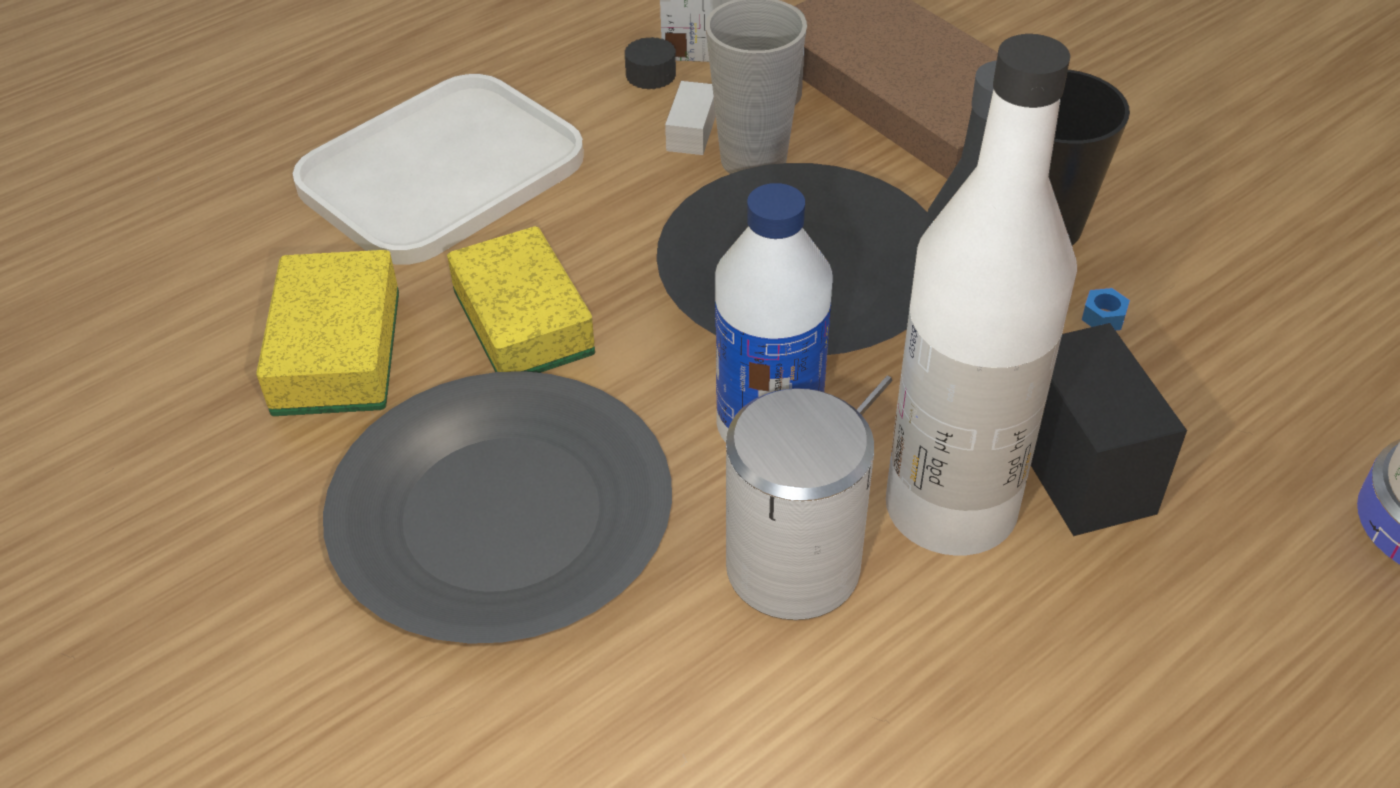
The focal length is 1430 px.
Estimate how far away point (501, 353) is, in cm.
86.9
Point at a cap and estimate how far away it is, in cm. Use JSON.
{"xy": [650, 63], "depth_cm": 109.1}
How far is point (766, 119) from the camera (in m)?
0.982
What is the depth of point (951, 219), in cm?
66.2
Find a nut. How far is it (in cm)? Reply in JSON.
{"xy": [1106, 303], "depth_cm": 92.6}
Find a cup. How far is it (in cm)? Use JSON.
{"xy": [754, 79], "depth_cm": 95.4}
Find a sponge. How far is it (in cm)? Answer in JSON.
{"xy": [329, 333], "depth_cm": 87.0}
